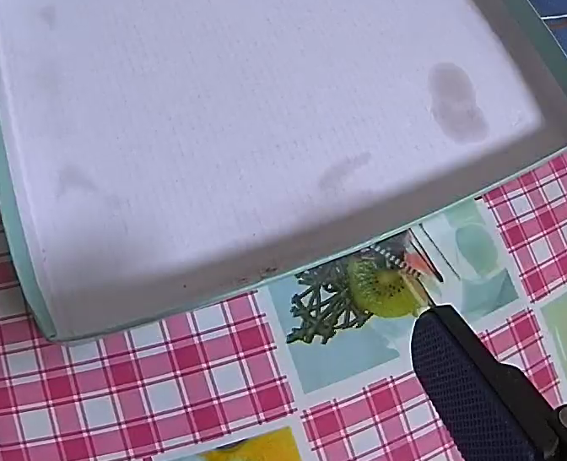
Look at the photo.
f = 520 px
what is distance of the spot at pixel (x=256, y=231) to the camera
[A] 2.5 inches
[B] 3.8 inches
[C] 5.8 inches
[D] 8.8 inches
D
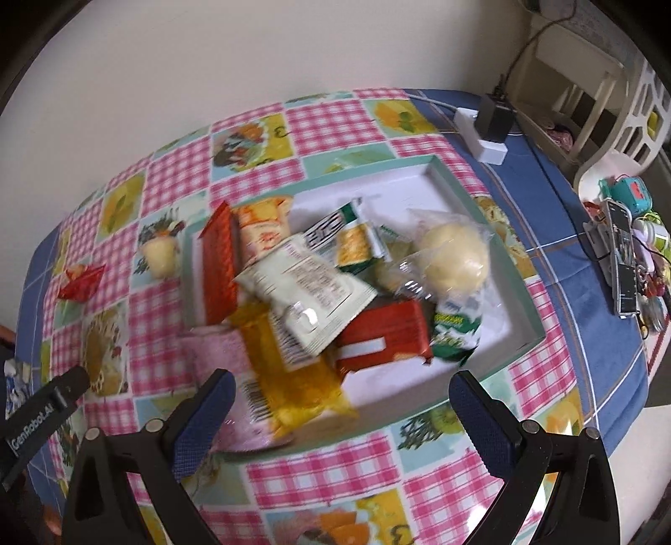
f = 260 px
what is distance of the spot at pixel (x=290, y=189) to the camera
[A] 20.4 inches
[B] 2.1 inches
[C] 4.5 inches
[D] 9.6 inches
D
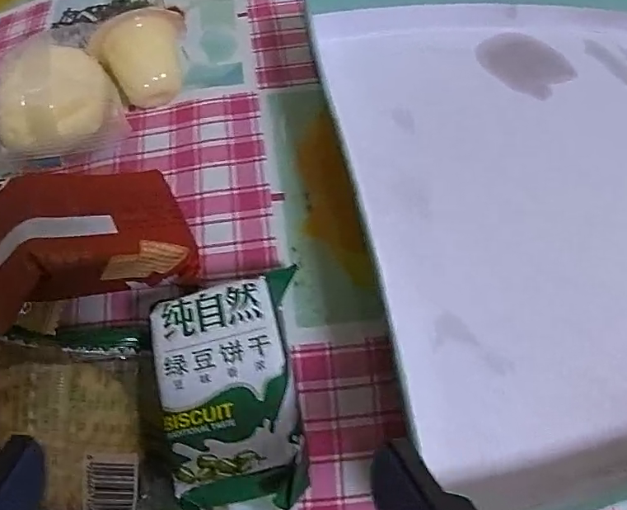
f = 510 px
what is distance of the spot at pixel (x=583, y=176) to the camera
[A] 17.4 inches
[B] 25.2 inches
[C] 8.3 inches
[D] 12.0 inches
C
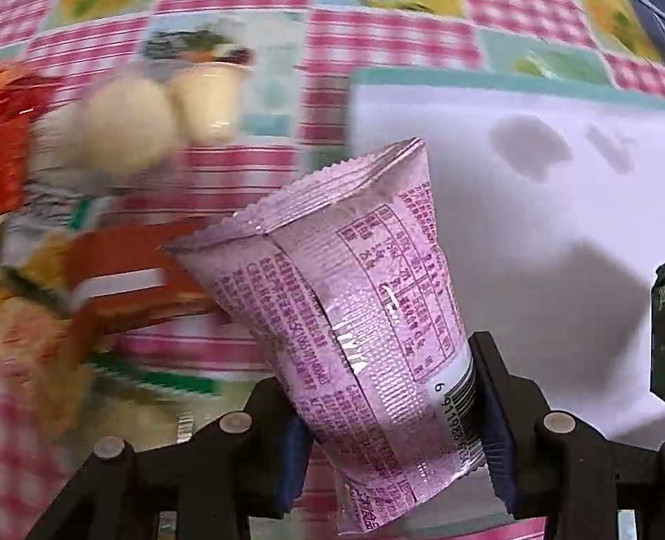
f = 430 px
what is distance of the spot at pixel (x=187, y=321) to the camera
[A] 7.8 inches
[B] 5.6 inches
A
